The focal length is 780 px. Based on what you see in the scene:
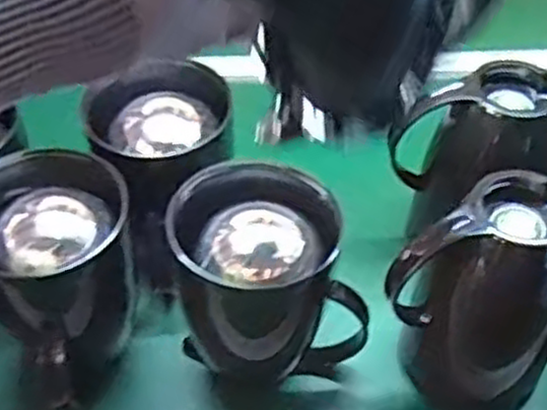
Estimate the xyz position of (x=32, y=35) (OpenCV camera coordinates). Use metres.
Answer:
(-0.082, -0.056, 0.272)

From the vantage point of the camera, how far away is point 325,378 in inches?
27.81

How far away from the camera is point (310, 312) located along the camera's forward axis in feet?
2.02

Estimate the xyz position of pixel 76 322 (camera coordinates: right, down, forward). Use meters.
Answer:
(-0.165, 0.099, 0.647)

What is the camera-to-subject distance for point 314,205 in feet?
2.01

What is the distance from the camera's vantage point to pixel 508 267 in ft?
1.96

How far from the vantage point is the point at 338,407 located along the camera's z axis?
70.5cm

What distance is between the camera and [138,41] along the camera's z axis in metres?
0.29

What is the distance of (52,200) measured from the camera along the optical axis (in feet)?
2.04

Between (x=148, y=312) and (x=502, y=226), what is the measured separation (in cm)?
31.7

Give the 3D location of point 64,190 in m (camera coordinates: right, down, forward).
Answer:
(-0.167, -0.010, 0.629)

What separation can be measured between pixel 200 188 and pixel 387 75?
0.662 ft

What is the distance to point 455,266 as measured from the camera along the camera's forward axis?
24.10 inches

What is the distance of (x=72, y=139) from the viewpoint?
72.2 centimetres
